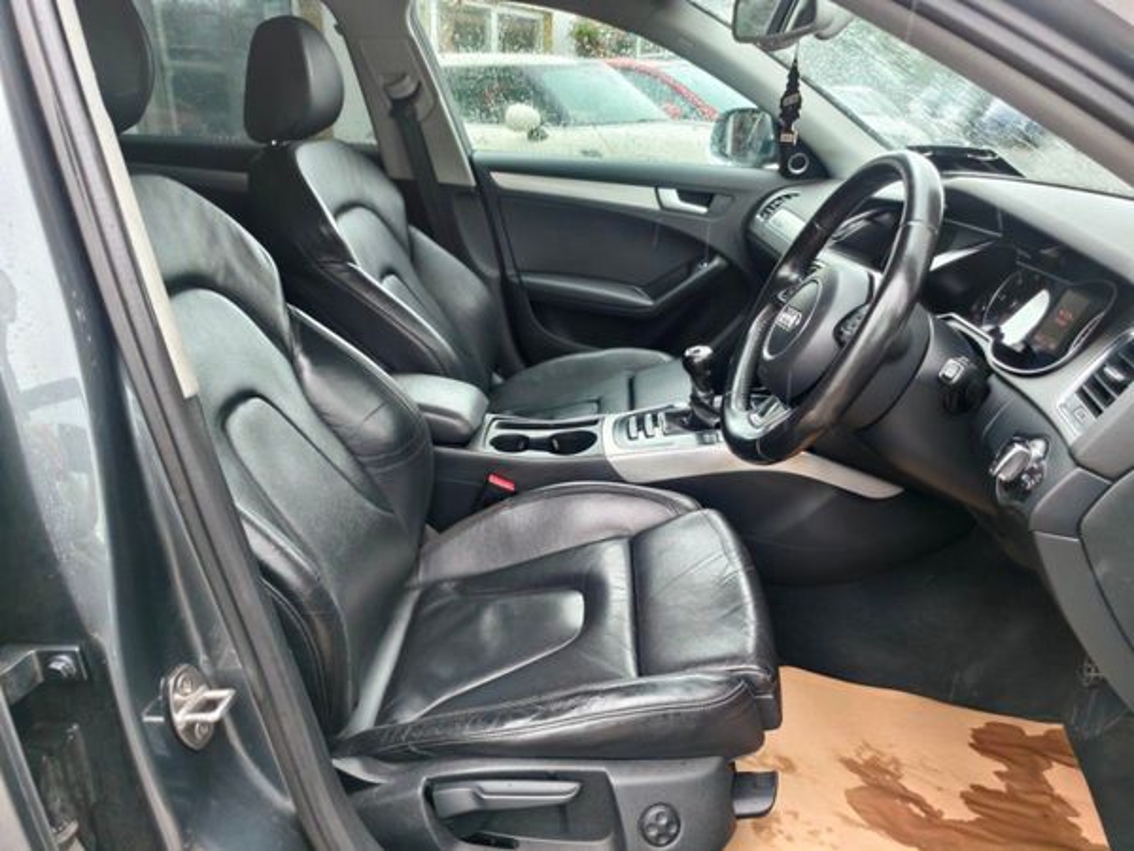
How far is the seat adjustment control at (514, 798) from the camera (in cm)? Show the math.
Edges: (430, 803), (580, 785)
True span: about 16.2 cm
Apparent span = sqrt((580 - 430)^2 + (803 - 785)^2) = 151 px
Focal length: about 750 px
Depth = focal length * true span / apparent span = 750 * 16.2 / 151 = 80.5 cm
